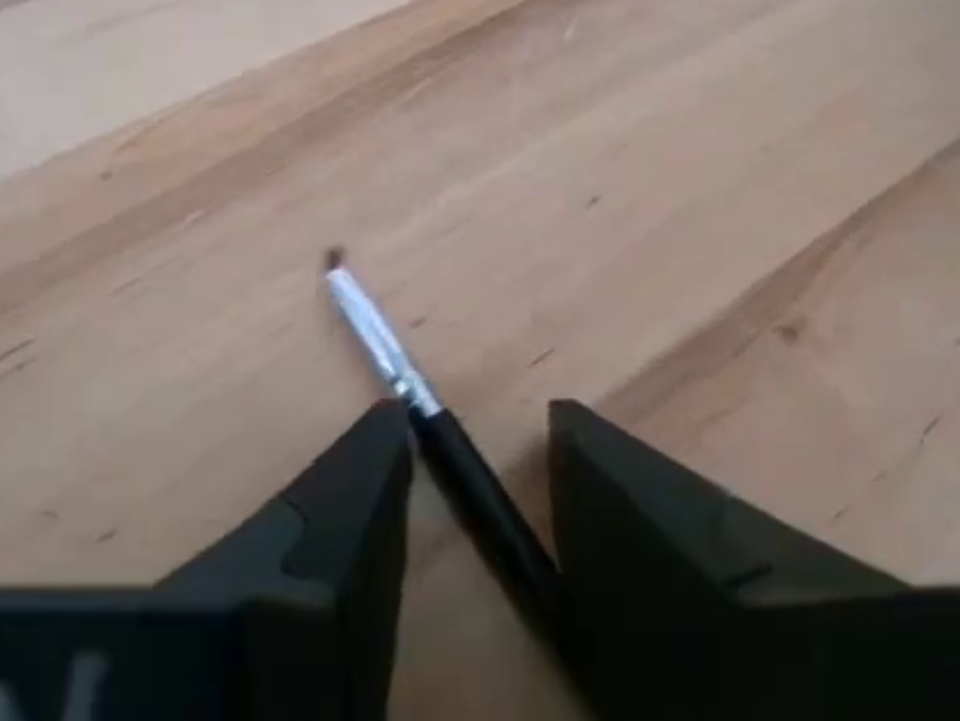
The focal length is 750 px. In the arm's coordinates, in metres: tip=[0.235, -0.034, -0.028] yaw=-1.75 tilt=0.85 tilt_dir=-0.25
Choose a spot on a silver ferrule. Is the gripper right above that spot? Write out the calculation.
Silver ferrule: pixel (413, 390)
Going straight down, the gripper lands at: (482, 443)
Error right in the image: about -0.011 m
Error up in the image: about 0.004 m
Image right, in the arm's axes = (cos(yaw), sin(yaw)) = (cos(-1.75), sin(-1.75)) = (-0.178, -0.984)
Image up, in the arm's axes = (-sin(yaw), cos(yaw)) = (0.984, -0.178)
Move = error right * image right + error up * image up = -0.011 * (-0.178, -0.984) + 0.004 * (0.984, -0.178) = (0.006, 0.010) m
Goal = tip + move = (0.235, -0.034) + (0.006, 0.010) = (0.241, -0.024) m
Distance to move = sqrt(0.006^2 + 0.010^2) = 0.012 m
Lined up (within 0.02 m)? 0.012 < 0.02, so yes
